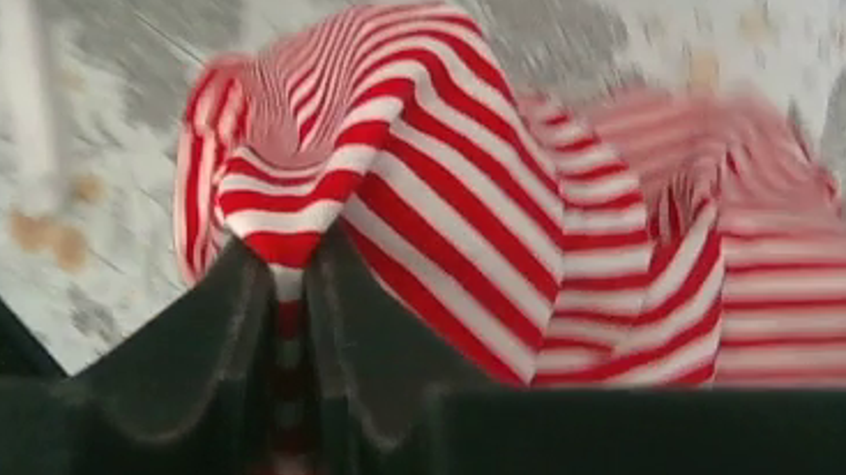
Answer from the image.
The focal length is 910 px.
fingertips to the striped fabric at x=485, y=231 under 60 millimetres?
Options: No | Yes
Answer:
Yes
